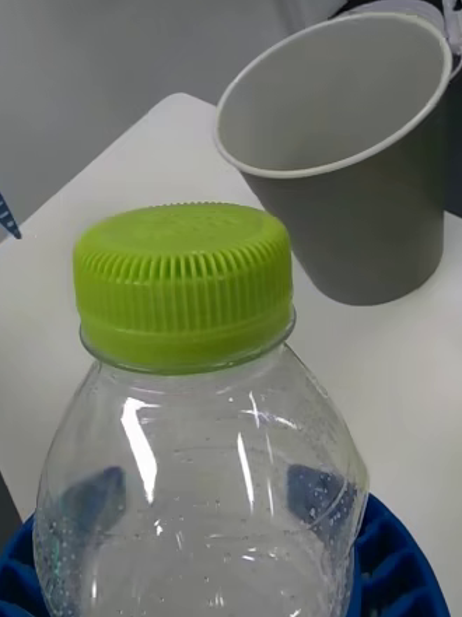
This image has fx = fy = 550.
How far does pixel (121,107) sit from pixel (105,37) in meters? 0.22 m.
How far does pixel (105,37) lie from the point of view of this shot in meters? 1.74 m.
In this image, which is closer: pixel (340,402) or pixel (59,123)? Pixel (340,402).
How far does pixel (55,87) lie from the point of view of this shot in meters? 1.71 m.
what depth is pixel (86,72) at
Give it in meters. 1.74 m.
